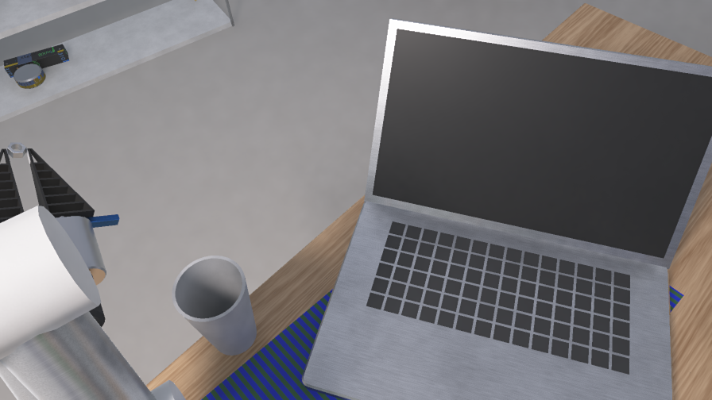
Can you tell how far the laptop at (516, 223) is from the camera? Use cm. Digits only. 61.4
Tell me which of the nut at (17, 153) and the spot at pixel (320, 219) sits nearer to the lens. nut at (17, 153)
How far off is the cup at (213, 298) from whoever took this picture? Use cm. Digits only. 54.7
How far away from the viewer does the spot at pixel (369, 383) sit? Use cm. Digits only. 52.5
From where the camera is, is the spot at pixel (0, 390) the more distant one compared to the spot at pixel (572, 323)? True or false? True.
Hey, which is nearer the camera, the spot at pixel (637, 82) or the spot at pixel (163, 157)? spot at pixel (637, 82)
distance camera the spot at pixel (513, 286)
Use cm. Digits only. 57.9
